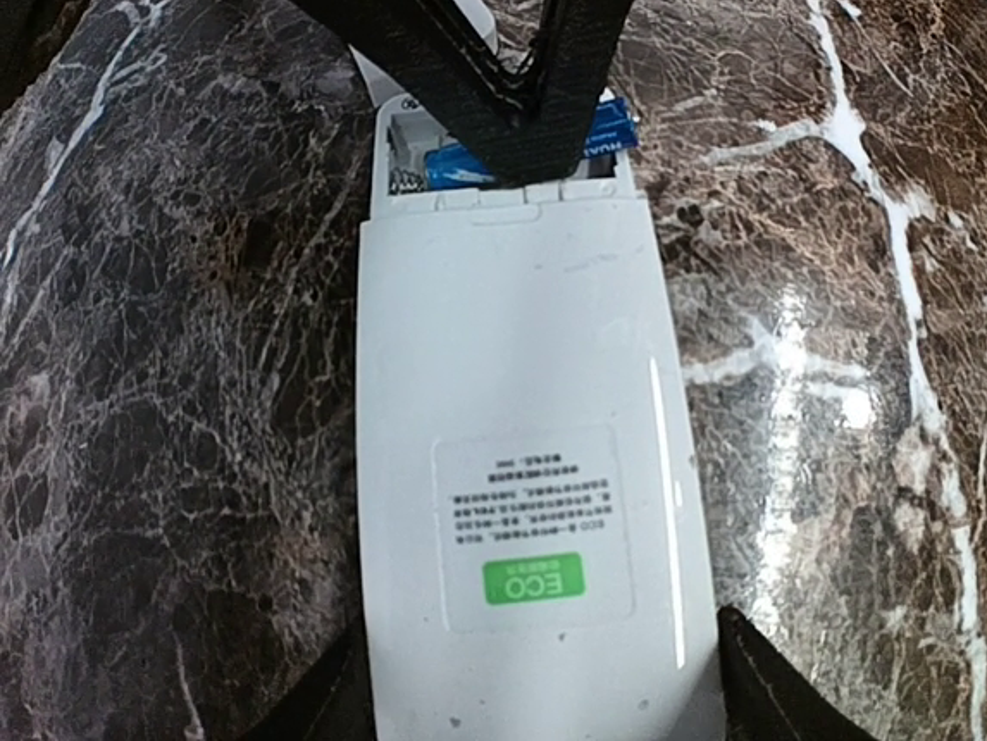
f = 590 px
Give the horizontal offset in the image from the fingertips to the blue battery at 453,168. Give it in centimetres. Roughly 1.9 centimetres left for the blue battery at 453,168.
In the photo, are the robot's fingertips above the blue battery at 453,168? No.
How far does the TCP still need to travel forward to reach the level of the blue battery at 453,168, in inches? 2.0 inches along the approach axis.
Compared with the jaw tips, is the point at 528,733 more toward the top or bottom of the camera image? The point at 528,733 is closer to the bottom edge than the jaw tips.
